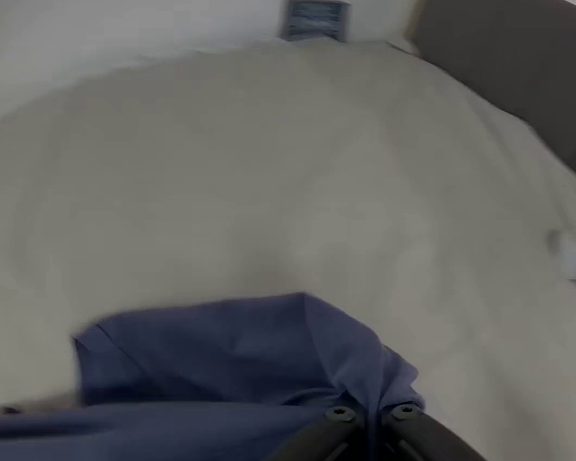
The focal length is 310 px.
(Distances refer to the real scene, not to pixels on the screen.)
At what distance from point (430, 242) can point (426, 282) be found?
4.7 cm

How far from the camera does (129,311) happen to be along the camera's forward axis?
213 mm

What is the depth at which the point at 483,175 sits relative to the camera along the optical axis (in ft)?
1.144

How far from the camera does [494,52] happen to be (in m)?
0.415

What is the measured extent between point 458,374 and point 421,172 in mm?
237

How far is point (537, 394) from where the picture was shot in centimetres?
18.5

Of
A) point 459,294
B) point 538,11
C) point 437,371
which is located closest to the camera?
point 437,371

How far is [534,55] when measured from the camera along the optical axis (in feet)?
1.112

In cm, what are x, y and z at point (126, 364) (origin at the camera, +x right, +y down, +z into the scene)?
(-11.3, 8.5, 18.2)

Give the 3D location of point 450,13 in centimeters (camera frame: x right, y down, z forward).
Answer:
(30.6, -47.6, 49.1)

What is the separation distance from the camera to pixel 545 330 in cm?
22.3

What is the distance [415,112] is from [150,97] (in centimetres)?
40.5

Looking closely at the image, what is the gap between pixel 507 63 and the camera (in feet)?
1.298

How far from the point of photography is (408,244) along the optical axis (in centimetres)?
27.4

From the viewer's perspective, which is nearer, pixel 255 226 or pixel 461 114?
pixel 255 226

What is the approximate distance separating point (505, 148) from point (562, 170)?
0.324ft

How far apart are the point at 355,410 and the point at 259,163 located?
0.279 meters

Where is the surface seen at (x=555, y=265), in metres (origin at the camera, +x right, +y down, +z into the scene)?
(0.311, 0.037, 0.267)

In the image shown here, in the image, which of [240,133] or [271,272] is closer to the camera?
[271,272]

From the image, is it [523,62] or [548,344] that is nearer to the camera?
[548,344]

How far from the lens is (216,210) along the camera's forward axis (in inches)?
11.25

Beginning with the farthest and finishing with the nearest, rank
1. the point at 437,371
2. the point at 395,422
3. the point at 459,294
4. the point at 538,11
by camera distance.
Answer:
1. the point at 538,11
2. the point at 459,294
3. the point at 437,371
4. the point at 395,422

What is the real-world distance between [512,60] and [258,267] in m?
0.531
